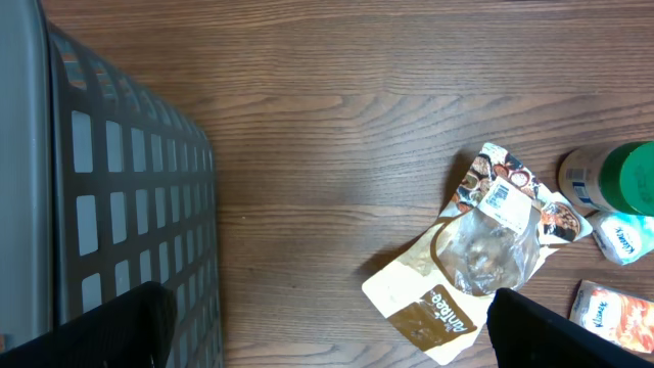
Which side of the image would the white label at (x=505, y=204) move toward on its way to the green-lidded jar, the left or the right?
Right.
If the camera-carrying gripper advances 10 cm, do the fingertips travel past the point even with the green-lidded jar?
No.
